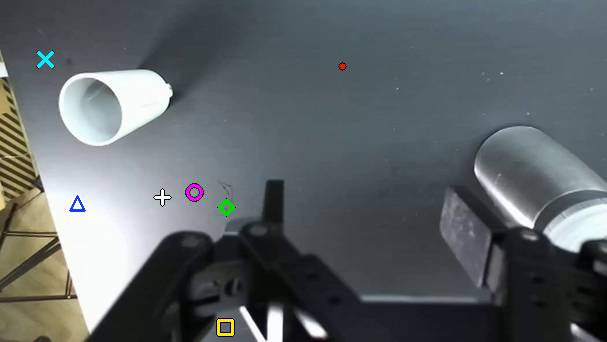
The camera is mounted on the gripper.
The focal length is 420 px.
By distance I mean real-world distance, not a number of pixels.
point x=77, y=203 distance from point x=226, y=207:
0.257 m
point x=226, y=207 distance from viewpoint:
0.639 m
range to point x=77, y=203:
0.684 m
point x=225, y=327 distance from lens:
0.716 m
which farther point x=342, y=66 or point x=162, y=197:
point x=162, y=197
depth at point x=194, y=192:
0.641 m
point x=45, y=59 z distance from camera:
0.610 m
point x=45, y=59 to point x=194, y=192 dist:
0.293 m
